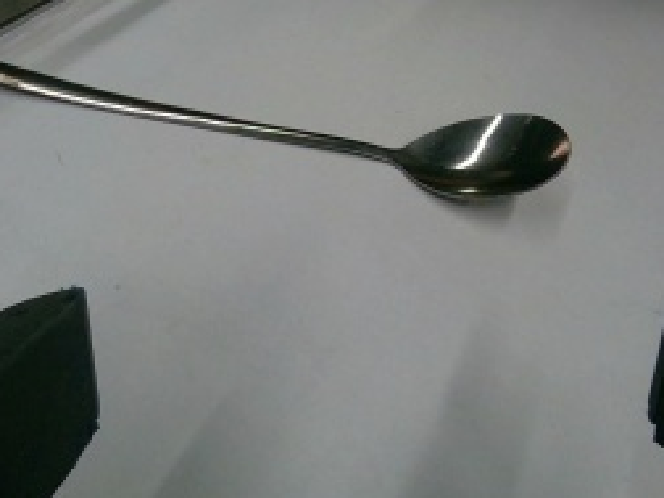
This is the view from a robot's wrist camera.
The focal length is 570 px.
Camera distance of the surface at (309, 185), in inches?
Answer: 7.0 inches
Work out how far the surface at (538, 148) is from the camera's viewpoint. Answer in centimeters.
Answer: 17.4 centimeters
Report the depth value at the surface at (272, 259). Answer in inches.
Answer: 6.2 inches
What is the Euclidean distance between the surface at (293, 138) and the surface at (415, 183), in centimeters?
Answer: 4.2 centimeters
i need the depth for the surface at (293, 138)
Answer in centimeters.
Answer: 18.7 centimeters
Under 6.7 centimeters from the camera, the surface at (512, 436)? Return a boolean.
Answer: false
